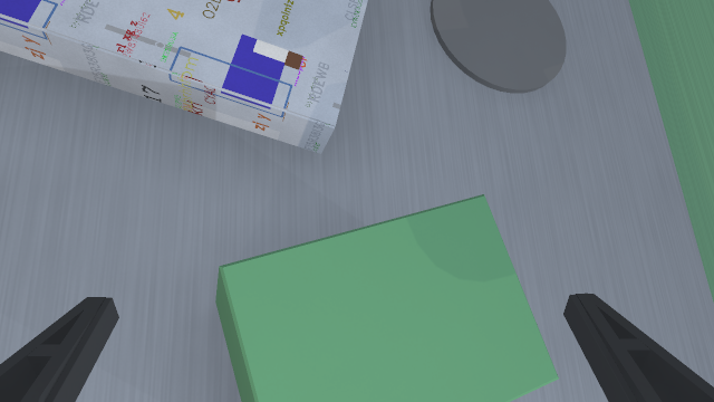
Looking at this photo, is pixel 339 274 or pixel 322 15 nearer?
pixel 339 274

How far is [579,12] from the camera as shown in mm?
327

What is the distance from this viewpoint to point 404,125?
0.259 metres

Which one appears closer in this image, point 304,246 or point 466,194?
point 304,246

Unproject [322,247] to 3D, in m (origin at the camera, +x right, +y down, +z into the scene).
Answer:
(-0.010, 0.013, 0.140)

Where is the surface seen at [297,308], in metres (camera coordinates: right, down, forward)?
(-0.016, 0.030, 0.133)

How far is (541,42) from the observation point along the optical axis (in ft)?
0.991

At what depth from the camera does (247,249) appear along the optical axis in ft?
0.705

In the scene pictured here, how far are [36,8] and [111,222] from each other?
0.090m

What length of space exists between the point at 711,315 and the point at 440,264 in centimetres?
22.4

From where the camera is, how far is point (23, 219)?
194mm

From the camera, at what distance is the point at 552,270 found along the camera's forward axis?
0.256 metres

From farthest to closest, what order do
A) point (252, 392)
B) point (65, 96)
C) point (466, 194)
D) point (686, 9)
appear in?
point (686, 9), point (466, 194), point (65, 96), point (252, 392)

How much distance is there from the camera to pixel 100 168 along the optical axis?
0.208 m

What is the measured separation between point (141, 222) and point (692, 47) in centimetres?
67.4

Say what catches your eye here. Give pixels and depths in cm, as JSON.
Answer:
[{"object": "box", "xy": [385, 315], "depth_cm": 13.9}, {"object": "coaster", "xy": [502, 41], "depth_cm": 29.3}]

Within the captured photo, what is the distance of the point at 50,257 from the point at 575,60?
1.017 feet

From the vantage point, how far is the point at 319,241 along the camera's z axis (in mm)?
140
